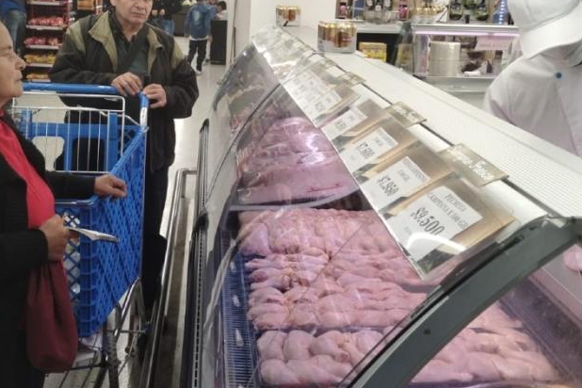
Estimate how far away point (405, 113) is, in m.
1.396
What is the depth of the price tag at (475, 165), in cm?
102.1
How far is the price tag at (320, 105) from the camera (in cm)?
182.2
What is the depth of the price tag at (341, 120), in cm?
153.9
